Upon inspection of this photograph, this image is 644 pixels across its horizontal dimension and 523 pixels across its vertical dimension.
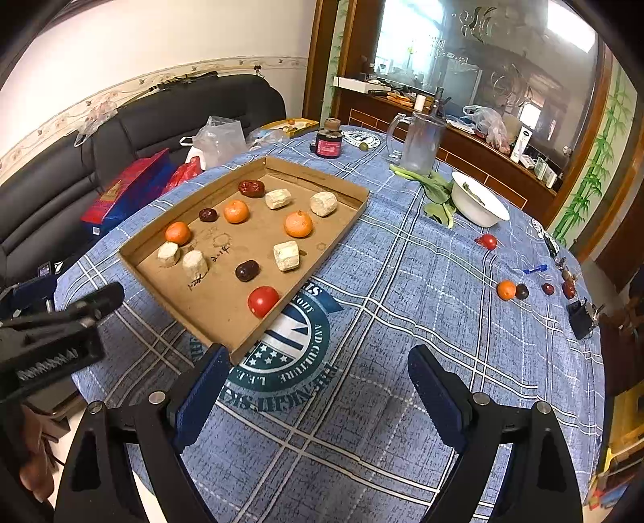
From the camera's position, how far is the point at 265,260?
285mm

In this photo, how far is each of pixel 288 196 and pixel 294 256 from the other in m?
0.124

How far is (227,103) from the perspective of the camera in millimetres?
947

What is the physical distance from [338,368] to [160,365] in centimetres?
17.0

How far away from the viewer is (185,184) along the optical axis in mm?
367

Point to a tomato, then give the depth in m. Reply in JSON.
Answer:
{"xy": [488, 241], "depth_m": 0.358}

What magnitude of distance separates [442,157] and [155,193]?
111.2 centimetres

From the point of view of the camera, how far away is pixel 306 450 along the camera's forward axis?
162 millimetres

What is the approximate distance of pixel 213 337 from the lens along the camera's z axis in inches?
8.49

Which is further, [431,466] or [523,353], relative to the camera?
[523,353]

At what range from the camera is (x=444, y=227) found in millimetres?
360

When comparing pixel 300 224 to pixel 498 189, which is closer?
pixel 300 224

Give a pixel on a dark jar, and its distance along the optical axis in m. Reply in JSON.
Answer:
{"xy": [329, 143], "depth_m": 0.472}

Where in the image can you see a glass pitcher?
[421, 143]

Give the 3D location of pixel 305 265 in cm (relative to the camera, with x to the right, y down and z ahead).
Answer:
(-1.5, -1.4, 28.8)

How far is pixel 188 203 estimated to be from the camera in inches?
11.87

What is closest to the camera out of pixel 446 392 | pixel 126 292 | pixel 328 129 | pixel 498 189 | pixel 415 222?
pixel 446 392

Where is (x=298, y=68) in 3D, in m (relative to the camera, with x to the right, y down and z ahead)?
(-0.132, -1.435, 1.240)

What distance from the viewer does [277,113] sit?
3.877 ft

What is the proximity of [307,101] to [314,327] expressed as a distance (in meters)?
1.554

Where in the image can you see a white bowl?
(479, 201)
